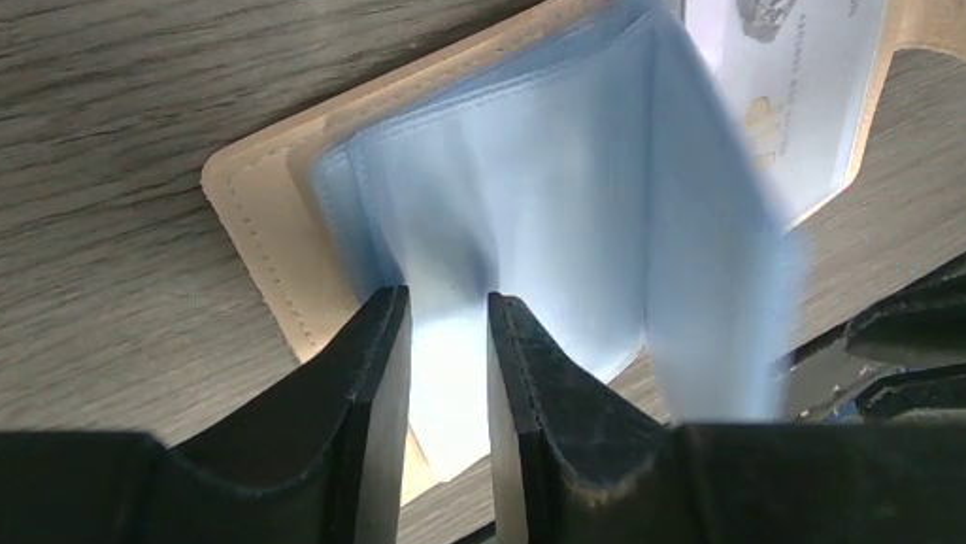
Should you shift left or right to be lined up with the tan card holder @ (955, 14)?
right
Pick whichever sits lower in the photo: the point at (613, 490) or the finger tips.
the point at (613, 490)
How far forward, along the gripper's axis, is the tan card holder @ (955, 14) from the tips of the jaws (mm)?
77 millimetres
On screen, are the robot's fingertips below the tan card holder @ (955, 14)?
yes
